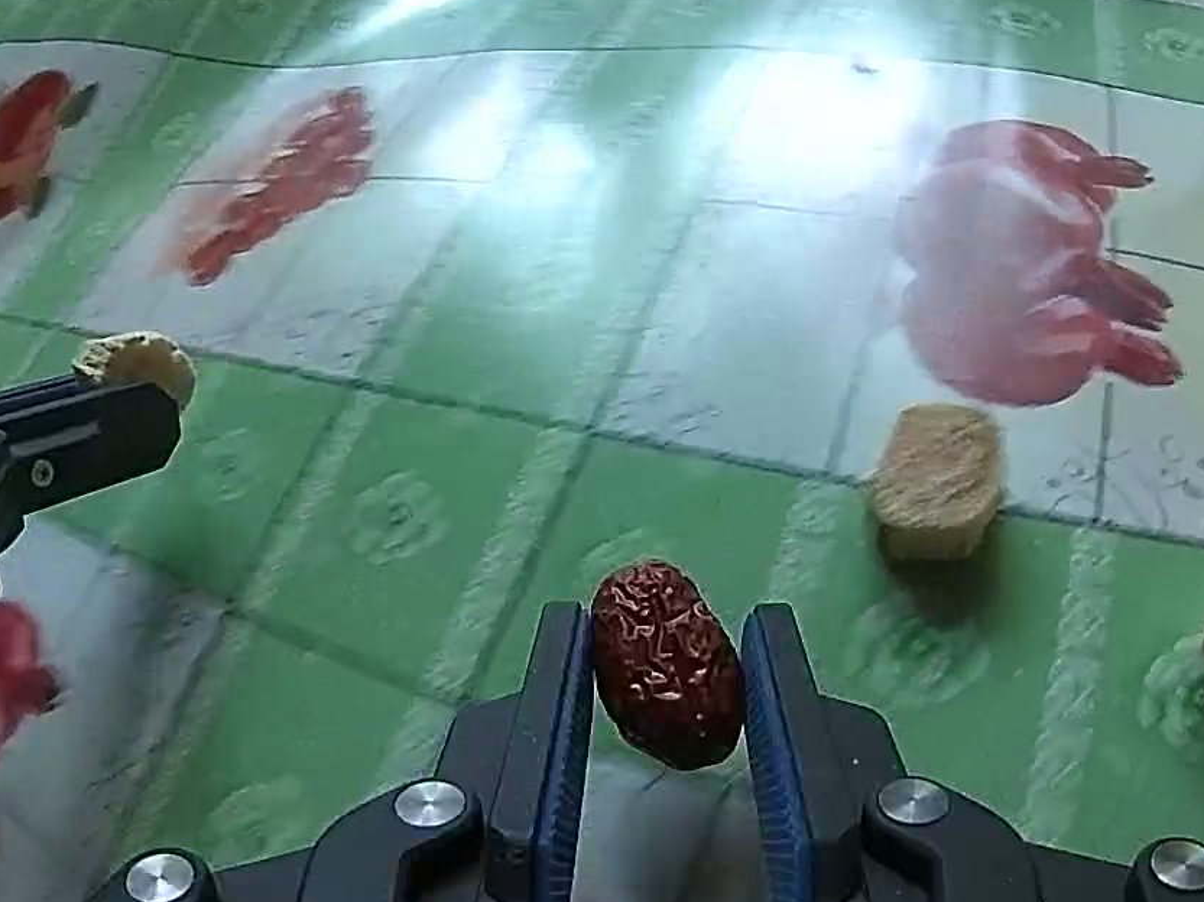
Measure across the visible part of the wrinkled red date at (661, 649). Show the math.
Physical span ≈ 3.0 cm
Opposite edges: (640, 561), (692, 771)
Span in pixels = √((692 − 640)² + (771 − 561)²) = 216 px
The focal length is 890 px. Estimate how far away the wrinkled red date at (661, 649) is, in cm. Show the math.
Depth = focal length × physical span / span in pixels = 890 × 3.0 / 216 = 12.4 cm
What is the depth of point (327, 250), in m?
0.235
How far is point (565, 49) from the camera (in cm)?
27.2
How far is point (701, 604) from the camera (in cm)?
12.1
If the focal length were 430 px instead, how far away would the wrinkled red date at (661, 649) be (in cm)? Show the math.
Depth = focal length × physical span / span in pixels = 430 × 3.0 / 216 = 6.0 cm
